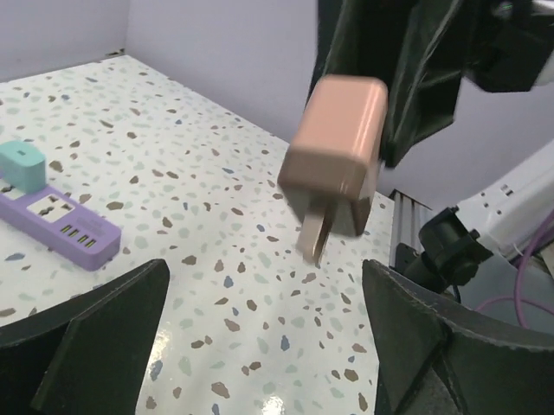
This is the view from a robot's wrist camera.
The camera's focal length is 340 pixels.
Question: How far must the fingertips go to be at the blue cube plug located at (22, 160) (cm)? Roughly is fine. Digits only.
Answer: 34

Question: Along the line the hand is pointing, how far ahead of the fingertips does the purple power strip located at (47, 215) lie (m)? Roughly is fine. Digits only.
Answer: 0.16

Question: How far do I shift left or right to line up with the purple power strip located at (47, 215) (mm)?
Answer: 248 to the left

